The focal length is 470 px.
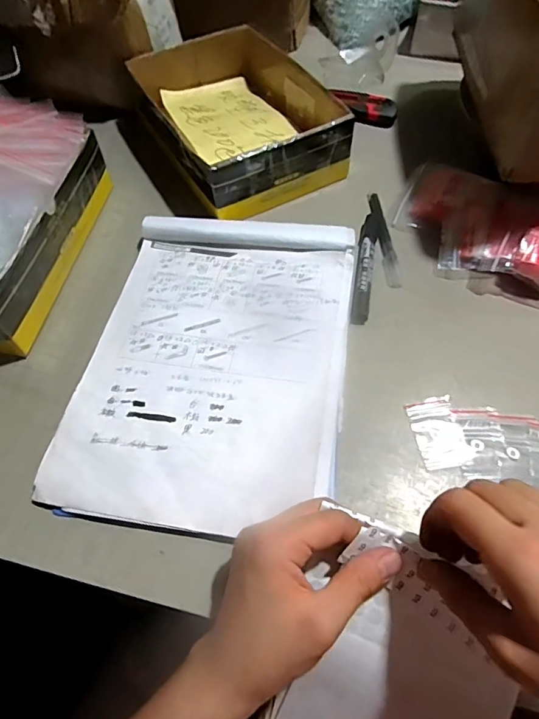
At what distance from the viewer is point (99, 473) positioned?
1.179ft

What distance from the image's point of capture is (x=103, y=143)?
0.59 meters

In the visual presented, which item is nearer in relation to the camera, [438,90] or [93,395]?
[93,395]

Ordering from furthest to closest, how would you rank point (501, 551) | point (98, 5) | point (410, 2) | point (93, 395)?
point (410, 2) > point (98, 5) > point (93, 395) > point (501, 551)

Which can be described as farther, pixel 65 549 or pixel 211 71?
pixel 211 71

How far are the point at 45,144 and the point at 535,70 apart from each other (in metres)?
0.45

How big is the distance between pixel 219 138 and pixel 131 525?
0.45 m

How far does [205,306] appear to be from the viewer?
17.60 inches

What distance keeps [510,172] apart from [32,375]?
47.1cm

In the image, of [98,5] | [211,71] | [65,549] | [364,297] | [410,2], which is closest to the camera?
[65,549]

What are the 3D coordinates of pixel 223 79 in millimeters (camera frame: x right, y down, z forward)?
(-62, -380, 635)

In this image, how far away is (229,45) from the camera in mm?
606

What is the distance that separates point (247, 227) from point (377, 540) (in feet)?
1.09

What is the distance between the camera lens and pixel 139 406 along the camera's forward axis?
15.50 inches

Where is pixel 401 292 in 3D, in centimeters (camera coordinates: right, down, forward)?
(13.0, -6.6, 46.0)

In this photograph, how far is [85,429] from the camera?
379 millimetres

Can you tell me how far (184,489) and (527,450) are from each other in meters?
0.27

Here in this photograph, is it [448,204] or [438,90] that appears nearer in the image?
[448,204]

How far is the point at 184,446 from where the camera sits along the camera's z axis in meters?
0.37

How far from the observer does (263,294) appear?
45.0 cm

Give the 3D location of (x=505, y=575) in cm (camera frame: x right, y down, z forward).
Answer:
(10.9, 10.0, 21.5)

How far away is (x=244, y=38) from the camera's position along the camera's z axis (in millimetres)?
601

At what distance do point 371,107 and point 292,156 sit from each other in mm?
186
